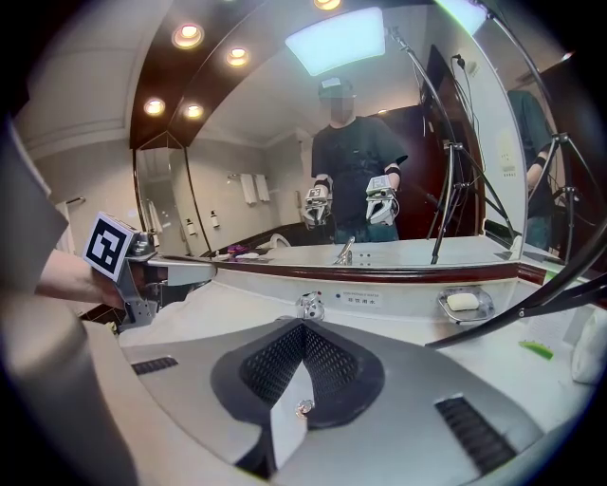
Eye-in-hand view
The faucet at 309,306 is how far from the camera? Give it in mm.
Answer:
257 millimetres
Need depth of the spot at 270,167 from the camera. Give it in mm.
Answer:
1912 millimetres
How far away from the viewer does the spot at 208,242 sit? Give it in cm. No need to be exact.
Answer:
126 centimetres
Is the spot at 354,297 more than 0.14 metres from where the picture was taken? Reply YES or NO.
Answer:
YES
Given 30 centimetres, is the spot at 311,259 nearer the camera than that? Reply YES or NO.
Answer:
NO
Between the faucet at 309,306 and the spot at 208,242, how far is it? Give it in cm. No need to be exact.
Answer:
140 centimetres
